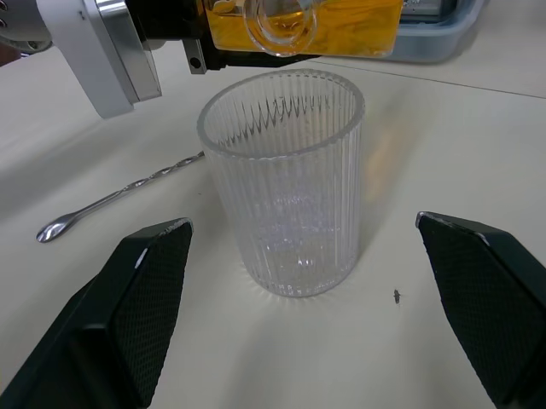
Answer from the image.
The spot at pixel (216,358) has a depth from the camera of 16.2cm.
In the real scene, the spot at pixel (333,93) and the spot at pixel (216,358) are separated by 13.7cm, point to point.
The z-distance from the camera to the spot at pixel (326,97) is 15.3cm.
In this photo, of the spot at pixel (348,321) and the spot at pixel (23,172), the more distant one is the spot at pixel (23,172).
